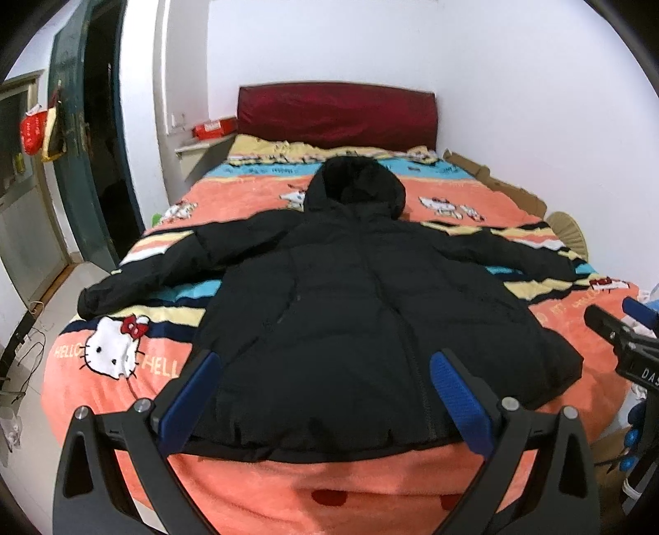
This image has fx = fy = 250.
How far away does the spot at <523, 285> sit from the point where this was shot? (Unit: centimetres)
Approx. 43.4 cm.

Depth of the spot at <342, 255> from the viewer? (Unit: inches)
Approx. 19.1 in.

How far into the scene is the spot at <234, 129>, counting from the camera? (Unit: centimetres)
Approx. 152.1 cm.

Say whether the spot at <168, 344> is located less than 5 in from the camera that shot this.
No.

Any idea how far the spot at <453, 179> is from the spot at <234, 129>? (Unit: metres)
Approx. 1.494 m.

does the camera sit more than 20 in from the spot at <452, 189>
Yes.

